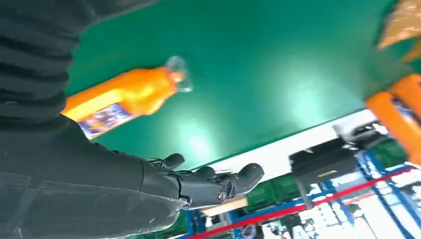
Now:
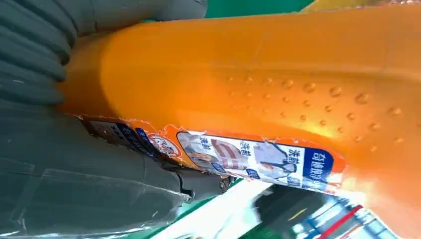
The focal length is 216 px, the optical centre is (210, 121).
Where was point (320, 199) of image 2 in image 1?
[354, 166]
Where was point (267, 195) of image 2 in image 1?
[305, 153]
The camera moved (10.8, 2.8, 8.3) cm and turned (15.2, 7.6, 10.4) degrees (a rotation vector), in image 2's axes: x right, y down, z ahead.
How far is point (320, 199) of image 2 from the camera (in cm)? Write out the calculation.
Same point in image 1: (354, 166)
Lens distortion: small
Without the rotation = (354, 166) rotated by (-15.2, -7.6, -10.4) degrees = (335, 199)
Disparity in x = 335 − 320 = 15 px
Pixels from centre = 335 − 210 = 125 px
Depth = (focal length × move right − pixels from centre × move ahead) / disparity = (216 × 10.8 − 125 × 8.3) / 15 = (2332.8 − 1037.5) / 15 = 1295.3 / 15 = 86.4 cm
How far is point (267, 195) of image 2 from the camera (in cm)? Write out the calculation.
Same point in image 1: (305, 153)
Lens distortion: small
Without the rotation = (305, 153) rotated by (-15.2, -7.6, -10.4) degrees = (287, 196)
Disparity in x = 287 − 267 = 20 px
Pixels from centre = 287 − 210 = 77 px
Depth = (focal length × move right − pixels from centre × move ahead) / disparity = (216 × 10.8 − 77 × 8.3) / 20 = (2332.8 − 639.1) / 20 = 1693.7 / 20 = 84.7 cm
